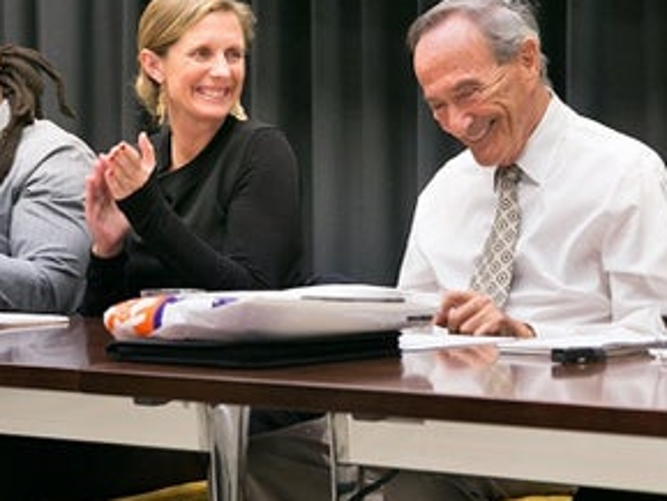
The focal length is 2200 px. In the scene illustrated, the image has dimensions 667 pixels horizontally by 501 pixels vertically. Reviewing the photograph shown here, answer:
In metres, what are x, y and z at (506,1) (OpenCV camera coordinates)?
(0.24, -0.34, 3.02)

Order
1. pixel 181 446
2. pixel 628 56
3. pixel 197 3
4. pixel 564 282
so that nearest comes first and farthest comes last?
pixel 181 446 < pixel 564 282 < pixel 197 3 < pixel 628 56

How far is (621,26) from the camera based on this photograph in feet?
15.2

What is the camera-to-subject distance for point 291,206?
3.29 metres

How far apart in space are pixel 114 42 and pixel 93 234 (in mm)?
2371

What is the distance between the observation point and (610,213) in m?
2.89

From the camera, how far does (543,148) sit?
2.97 meters

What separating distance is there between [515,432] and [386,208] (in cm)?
310

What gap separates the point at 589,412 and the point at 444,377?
0.28m

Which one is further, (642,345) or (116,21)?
(116,21)

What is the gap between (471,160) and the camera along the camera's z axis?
312 cm

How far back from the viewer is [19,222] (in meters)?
3.46

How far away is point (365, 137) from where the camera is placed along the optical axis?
5.00m

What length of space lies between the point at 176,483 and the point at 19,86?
963 mm

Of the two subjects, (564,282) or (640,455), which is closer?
(640,455)

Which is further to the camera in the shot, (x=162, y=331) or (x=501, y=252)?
(x=501, y=252)

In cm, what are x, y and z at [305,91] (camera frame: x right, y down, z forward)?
(-6, -37, 515)

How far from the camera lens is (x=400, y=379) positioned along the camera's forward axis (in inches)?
79.8

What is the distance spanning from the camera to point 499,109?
2941mm

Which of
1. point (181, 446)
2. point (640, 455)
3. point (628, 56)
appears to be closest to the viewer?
point (640, 455)

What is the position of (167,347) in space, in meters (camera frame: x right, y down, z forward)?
(-0.17, 0.10, 2.23)

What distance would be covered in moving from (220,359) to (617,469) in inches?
19.1

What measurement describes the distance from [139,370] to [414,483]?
49 centimetres
